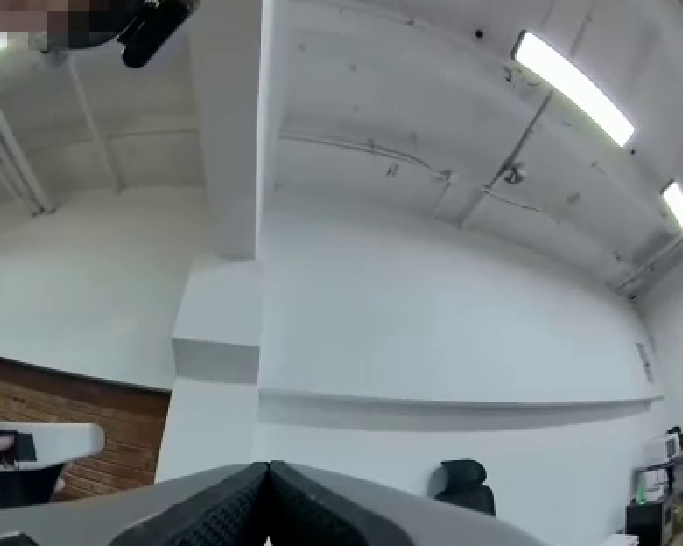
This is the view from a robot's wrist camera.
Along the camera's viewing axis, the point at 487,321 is 1892 mm out.
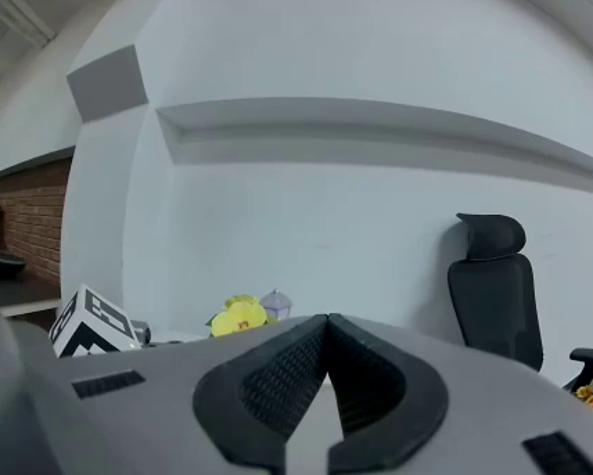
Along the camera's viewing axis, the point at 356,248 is 668 mm out.
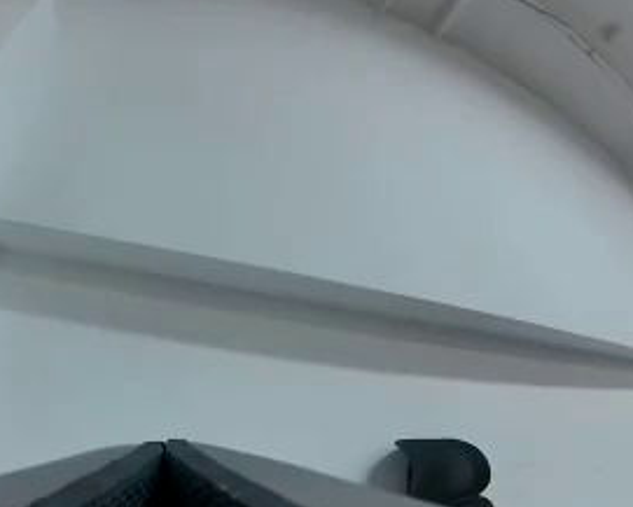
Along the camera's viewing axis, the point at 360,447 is 855 mm out.
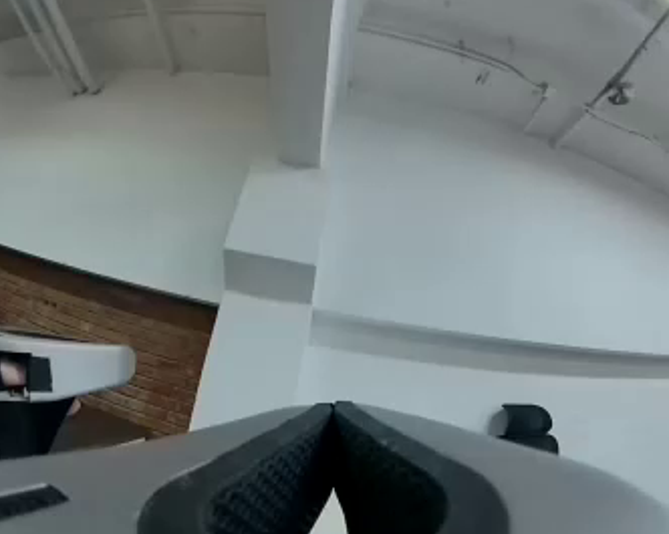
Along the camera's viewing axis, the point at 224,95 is 1896 mm out.
